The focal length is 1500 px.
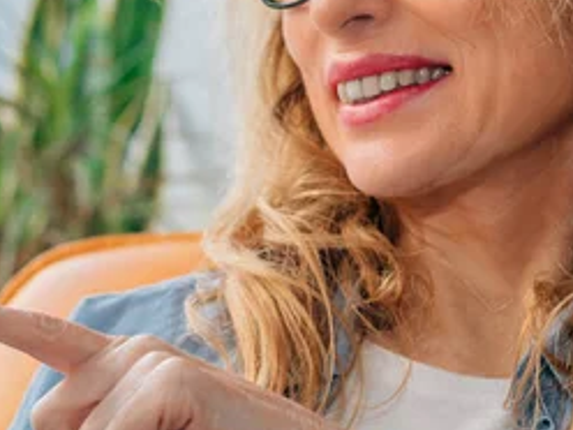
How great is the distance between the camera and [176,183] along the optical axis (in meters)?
2.68

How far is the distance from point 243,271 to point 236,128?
28cm

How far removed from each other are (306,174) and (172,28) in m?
1.32

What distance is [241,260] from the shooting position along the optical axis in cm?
133

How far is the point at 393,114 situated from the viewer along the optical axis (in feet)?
4.00

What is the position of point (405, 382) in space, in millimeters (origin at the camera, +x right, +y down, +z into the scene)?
(97, 138, 1255)

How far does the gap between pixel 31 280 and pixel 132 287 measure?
0.11 meters

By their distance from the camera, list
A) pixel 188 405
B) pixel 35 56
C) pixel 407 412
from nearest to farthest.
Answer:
pixel 188 405, pixel 407 412, pixel 35 56

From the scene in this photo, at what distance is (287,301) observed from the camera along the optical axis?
4.22 feet

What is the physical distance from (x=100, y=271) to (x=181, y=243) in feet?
0.37

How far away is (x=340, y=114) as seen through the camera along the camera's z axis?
1.24 metres

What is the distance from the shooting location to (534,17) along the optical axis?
4.04 ft

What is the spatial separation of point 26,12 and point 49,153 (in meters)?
0.64

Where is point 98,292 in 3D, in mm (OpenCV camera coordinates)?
(-185, 77, 1473)

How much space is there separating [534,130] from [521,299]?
152 millimetres

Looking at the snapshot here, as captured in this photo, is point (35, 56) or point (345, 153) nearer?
point (345, 153)

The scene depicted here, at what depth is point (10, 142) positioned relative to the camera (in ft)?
7.80

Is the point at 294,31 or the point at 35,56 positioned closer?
the point at 294,31

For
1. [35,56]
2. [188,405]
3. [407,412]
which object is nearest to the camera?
[188,405]

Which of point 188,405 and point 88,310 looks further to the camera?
point 88,310

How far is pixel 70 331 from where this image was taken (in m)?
0.92

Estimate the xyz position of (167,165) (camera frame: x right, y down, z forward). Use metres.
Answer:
(-0.22, -0.09, 2.73)

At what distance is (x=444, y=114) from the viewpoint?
122 centimetres
